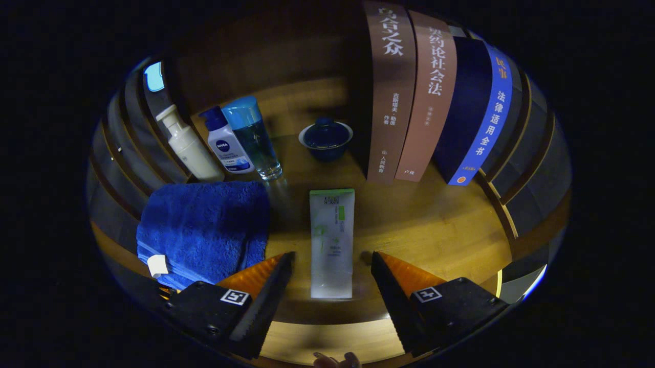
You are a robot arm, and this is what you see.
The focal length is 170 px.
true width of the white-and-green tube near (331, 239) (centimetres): 4.4
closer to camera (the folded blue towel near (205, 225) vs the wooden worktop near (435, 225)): folded blue towel
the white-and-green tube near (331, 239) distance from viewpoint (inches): 6.7
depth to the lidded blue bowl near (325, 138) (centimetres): 20.4
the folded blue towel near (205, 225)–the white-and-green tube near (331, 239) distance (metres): 0.130
